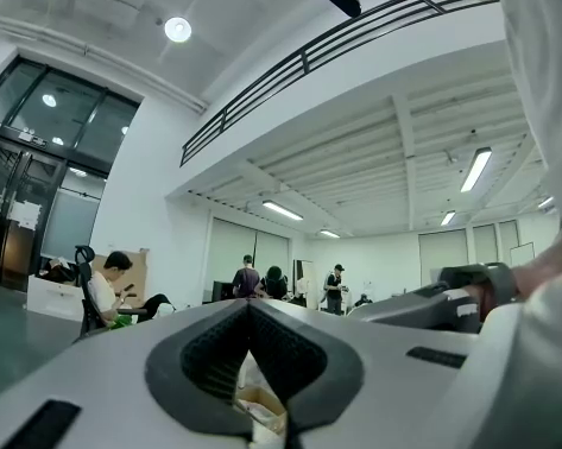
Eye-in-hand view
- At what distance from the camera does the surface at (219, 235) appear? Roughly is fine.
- 4.4m
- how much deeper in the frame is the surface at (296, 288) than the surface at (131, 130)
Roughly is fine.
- 3.5m
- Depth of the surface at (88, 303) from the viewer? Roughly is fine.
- 0.9m
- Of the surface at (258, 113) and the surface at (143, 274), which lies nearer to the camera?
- the surface at (258, 113)
